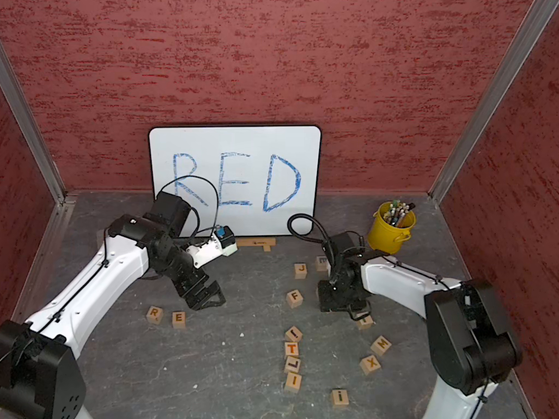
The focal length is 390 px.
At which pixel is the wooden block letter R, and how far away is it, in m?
(154, 315), 0.941 m
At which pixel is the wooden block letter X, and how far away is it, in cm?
(368, 365), 87.0 cm
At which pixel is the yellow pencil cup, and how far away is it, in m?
(393, 223), 0.996 m
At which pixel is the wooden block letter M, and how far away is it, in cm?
(381, 344), 89.8 cm
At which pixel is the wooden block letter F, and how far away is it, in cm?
(295, 299), 96.7 cm
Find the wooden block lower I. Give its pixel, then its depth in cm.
(294, 380), 84.4 cm
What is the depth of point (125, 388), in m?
0.860
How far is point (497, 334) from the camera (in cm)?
51.3
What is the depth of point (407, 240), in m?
1.038
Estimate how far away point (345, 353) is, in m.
0.915
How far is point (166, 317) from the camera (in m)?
0.958
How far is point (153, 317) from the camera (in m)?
0.936
